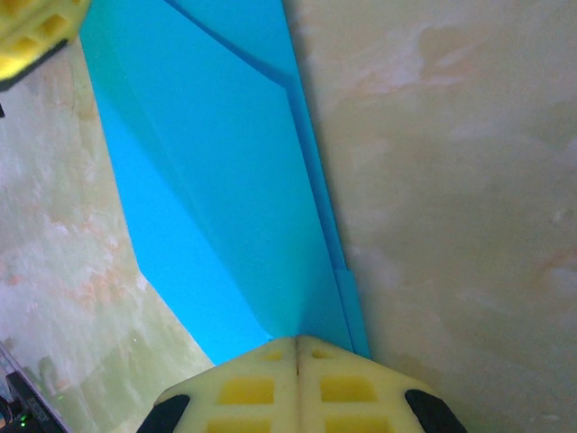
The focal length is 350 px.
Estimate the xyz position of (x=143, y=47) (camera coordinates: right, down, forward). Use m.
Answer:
(-0.045, -0.052, 0.107)

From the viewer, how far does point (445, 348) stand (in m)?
0.069

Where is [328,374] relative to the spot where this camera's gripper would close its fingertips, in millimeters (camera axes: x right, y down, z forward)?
(6, -4, -22)

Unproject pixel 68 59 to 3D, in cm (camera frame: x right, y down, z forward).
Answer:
(-9.1, -6.5, 14.2)

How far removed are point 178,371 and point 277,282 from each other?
82 millimetres

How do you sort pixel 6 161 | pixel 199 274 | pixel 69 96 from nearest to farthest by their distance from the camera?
pixel 199 274 < pixel 69 96 < pixel 6 161

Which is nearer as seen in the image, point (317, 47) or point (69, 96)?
point (317, 47)

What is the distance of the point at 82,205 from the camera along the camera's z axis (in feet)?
0.552

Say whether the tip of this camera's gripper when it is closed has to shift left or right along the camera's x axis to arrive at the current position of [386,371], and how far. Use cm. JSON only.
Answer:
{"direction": "right", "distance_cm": 1.8}

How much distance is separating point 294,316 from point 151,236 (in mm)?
69

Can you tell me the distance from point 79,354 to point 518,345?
25.6cm

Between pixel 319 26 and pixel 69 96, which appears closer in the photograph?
pixel 319 26

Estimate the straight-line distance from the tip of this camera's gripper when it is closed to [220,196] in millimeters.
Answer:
48

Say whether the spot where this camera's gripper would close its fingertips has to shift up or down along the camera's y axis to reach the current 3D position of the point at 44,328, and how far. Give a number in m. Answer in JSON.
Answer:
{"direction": "down", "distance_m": 0.052}

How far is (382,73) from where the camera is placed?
6.5 centimetres

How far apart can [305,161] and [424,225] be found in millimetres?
29

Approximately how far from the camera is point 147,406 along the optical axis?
0.176m

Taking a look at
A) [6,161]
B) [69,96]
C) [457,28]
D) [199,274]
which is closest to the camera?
[457,28]

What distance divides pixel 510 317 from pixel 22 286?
1.152 feet

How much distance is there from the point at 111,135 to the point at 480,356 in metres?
0.137

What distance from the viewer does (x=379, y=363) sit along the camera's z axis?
8.0 cm

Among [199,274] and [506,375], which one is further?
[199,274]

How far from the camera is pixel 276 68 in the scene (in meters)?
0.077

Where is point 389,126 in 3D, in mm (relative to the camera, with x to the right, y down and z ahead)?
(19, -17, 66)

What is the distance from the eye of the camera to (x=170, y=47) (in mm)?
98

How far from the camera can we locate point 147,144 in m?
0.118

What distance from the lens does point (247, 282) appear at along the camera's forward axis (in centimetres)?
10.1
